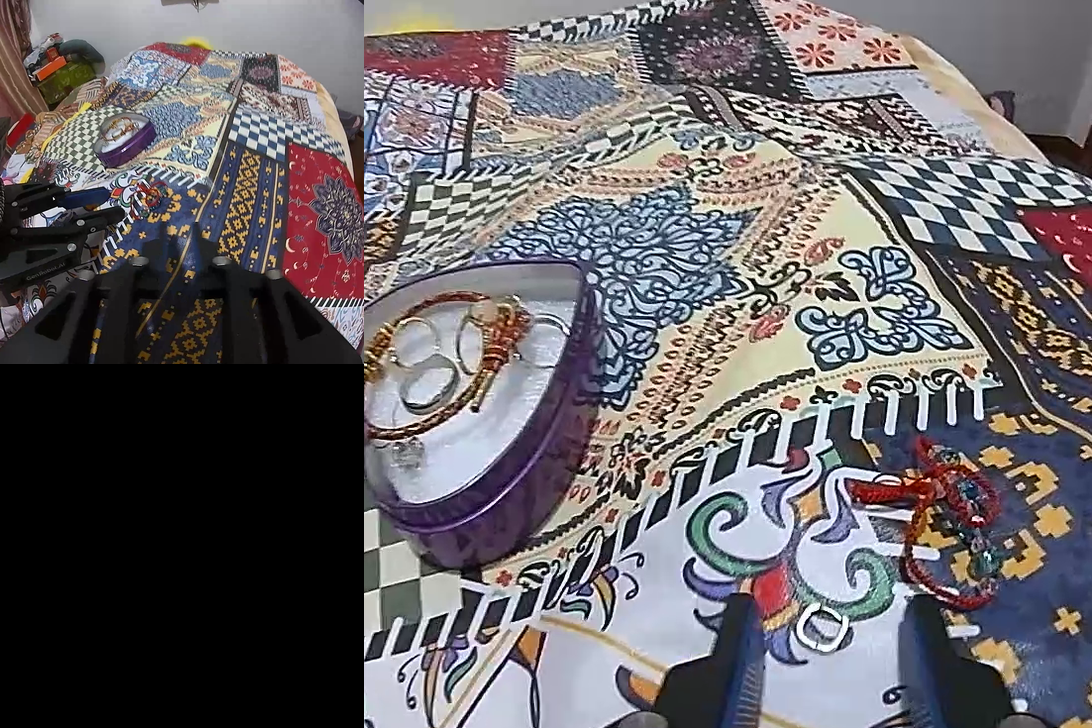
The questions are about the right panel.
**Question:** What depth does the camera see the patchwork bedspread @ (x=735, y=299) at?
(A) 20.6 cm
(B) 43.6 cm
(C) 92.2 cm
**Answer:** A

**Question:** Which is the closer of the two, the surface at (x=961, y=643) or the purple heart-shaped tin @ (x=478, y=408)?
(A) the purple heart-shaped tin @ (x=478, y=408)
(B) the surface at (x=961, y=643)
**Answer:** B

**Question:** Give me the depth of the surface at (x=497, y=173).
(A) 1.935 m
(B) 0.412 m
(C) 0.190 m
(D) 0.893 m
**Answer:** B

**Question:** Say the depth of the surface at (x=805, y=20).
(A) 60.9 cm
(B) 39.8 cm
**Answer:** A

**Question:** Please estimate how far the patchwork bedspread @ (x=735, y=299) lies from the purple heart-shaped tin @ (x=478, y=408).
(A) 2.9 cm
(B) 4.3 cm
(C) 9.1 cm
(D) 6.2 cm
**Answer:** C

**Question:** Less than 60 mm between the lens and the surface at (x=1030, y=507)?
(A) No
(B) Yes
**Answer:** A

